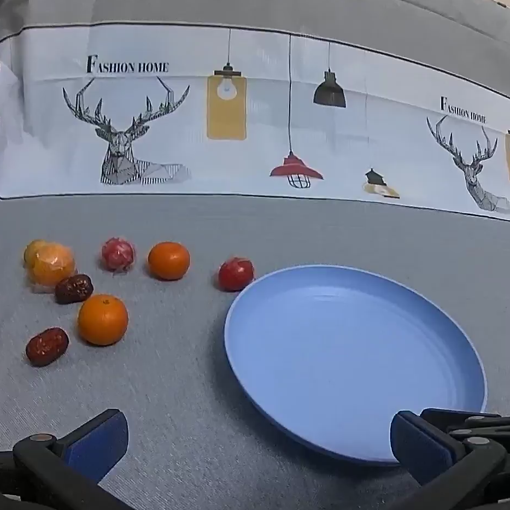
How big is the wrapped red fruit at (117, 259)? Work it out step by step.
True size ≈ 3.1 cm
Edges: (117, 237), (117, 272)
Size in the image = 272 - 237 = 35 px
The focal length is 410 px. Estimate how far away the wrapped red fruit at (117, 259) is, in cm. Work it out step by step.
Depth = focal length × true size / size in the image = 410 × 3.1 / 35 = 36.3 cm
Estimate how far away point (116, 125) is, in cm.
52.6
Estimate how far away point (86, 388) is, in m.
0.249
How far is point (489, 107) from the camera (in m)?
0.666
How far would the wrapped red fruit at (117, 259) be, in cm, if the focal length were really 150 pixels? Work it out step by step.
Depth = focal length × true size / size in the image = 150 × 3.1 / 35 = 13.3 cm
